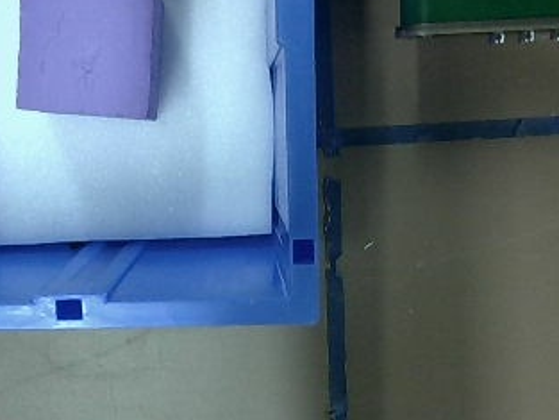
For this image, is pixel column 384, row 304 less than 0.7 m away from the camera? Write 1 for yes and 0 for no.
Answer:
1
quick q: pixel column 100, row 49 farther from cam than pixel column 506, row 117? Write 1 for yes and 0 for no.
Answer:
0
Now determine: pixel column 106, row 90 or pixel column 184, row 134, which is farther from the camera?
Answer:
Pixel column 184, row 134
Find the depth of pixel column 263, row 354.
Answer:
0.479 m
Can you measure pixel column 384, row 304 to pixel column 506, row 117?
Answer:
0.124 m
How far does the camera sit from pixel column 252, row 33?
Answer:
0.421 m
